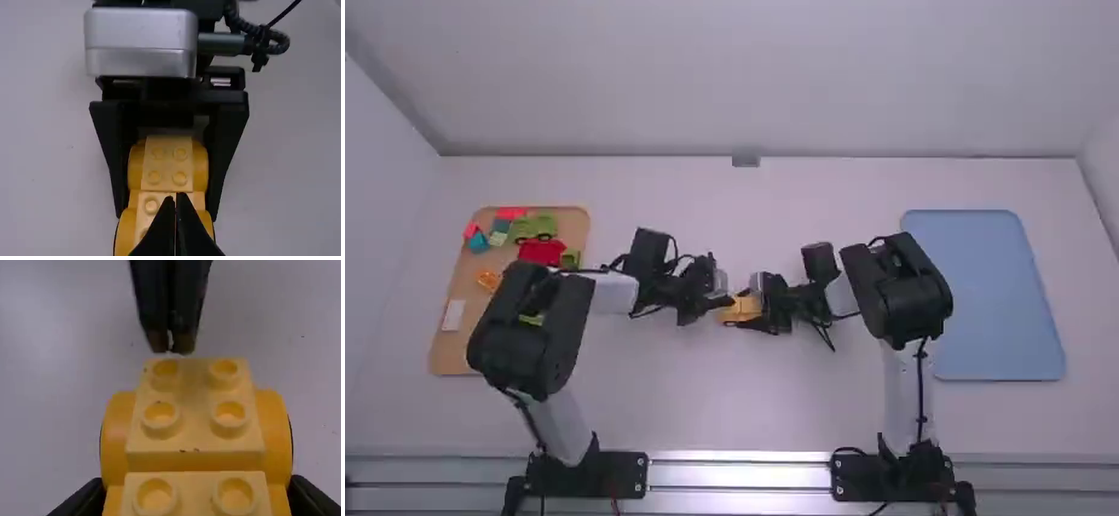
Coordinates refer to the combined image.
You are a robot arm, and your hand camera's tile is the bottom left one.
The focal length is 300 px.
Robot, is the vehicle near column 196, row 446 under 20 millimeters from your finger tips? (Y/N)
N
